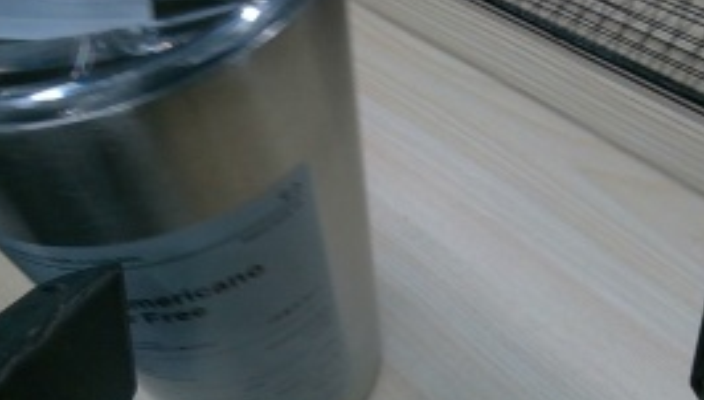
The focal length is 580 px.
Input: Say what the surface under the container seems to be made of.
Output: It seems to be made of pale wood or a wood-grain laminate.
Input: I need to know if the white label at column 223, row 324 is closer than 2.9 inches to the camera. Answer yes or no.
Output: No.
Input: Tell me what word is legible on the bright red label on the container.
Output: The label is pale grey or white, not red; "Free" is legible.
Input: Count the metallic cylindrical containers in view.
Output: Just one
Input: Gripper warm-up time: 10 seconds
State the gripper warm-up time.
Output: 10 seconds
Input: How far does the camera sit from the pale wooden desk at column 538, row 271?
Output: 9.5 inches.
